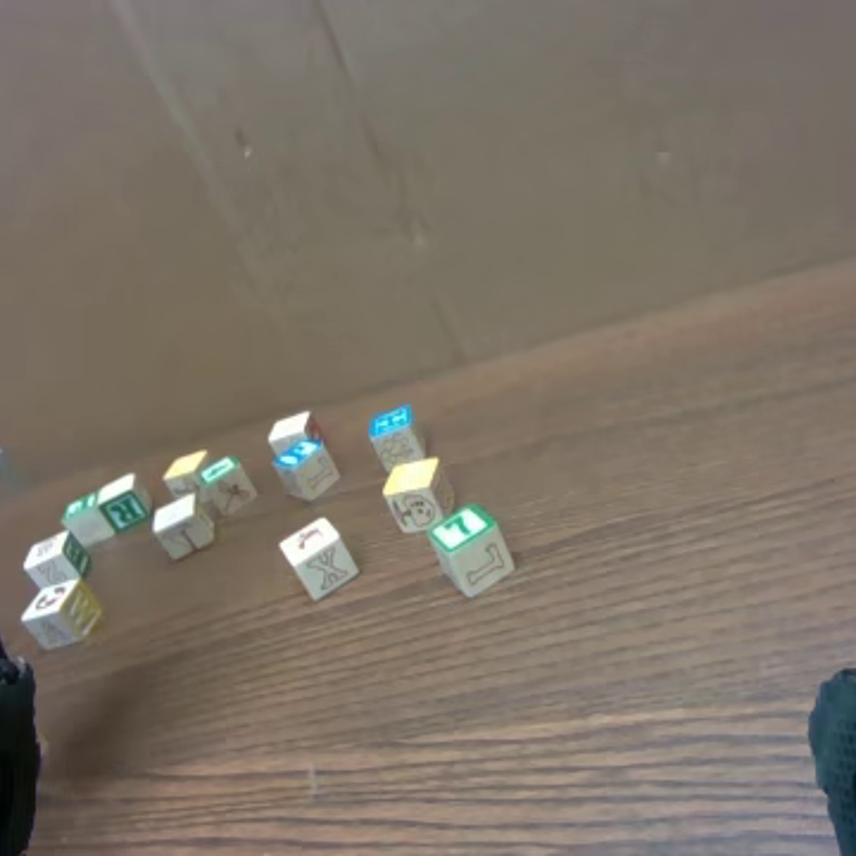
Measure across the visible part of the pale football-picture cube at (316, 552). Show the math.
Actual size ≈ 3.8 cm
Endpoints: (302, 528), (336, 585)
Size in the image = √((336 − 302)² + (585 − 528)²) = 66 px
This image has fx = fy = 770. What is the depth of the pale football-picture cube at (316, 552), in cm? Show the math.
Depth = focal length × actual size ÷ size in the image = 770 × 3.8 ÷ 66 = 44.3 cm
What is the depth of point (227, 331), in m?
0.68
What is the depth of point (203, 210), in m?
0.63
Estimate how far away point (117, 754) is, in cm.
39.1
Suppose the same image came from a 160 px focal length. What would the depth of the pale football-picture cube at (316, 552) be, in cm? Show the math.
Depth = focal length × actual size ÷ size in the image = 160 × 3.8 ÷ 66 = 9.2 cm
